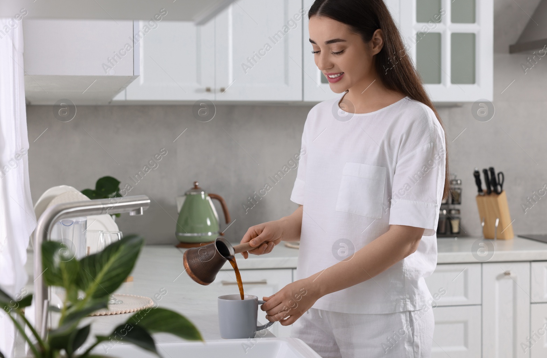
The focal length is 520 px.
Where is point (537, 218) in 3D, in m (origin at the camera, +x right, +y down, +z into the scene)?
(1.37, 0.20, 2.68)

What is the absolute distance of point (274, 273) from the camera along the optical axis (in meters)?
2.02

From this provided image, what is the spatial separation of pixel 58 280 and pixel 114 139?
83.7 inches

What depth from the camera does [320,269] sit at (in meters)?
1.21

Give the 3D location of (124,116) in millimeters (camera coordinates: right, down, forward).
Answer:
(-699, -292, 2415)

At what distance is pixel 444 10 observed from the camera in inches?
90.0

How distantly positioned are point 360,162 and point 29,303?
0.88 meters

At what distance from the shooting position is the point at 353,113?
4.06 feet

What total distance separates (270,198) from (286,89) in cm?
61

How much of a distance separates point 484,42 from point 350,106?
135 centimetres

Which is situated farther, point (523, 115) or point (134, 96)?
point (523, 115)

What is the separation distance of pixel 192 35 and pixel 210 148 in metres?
0.59

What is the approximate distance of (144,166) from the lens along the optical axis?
2438 mm

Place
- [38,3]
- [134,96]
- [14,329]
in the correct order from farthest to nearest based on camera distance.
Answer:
[134,96] → [14,329] → [38,3]

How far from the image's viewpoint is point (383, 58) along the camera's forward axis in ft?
3.92

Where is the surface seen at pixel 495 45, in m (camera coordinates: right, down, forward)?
(1.13, -0.68, 2.64)

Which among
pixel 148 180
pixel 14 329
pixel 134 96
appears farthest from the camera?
pixel 148 180

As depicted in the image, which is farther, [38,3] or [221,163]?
[221,163]

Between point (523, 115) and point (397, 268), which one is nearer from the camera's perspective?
point (397, 268)

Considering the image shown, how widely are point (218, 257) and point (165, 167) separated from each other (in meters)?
1.58

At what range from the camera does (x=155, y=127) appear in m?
2.44

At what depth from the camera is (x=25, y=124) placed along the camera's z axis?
1.58 metres

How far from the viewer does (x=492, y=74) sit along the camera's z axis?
237cm
